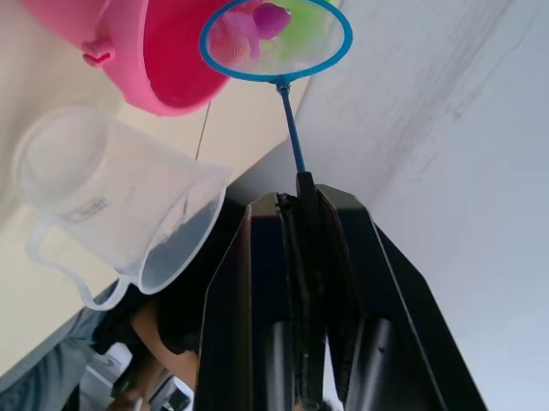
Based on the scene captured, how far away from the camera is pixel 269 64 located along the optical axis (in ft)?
0.631

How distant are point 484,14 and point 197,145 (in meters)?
0.551

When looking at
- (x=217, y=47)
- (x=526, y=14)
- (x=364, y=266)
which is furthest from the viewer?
(x=526, y=14)

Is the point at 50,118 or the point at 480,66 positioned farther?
the point at 480,66

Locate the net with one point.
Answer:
(276, 36)

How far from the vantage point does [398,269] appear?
0.067m

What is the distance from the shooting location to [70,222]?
0.256 metres

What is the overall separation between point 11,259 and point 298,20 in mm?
270

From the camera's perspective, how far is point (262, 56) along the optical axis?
0.636 ft

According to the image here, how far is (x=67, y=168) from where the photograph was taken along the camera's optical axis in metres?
0.268

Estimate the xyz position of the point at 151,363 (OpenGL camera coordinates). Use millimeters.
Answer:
(-313, -400, -952)

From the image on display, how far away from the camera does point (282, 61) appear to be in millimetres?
194

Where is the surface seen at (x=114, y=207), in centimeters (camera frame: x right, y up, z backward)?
(-10.4, -0.2, -24.2)

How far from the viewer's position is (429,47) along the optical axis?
2.328 ft

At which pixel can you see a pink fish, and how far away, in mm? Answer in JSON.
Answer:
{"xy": [269, 16], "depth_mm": 204}

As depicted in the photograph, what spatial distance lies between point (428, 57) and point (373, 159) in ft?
0.803

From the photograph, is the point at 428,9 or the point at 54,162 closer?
the point at 54,162

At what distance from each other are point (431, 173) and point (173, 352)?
74.7 cm

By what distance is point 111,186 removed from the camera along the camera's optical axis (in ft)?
0.811
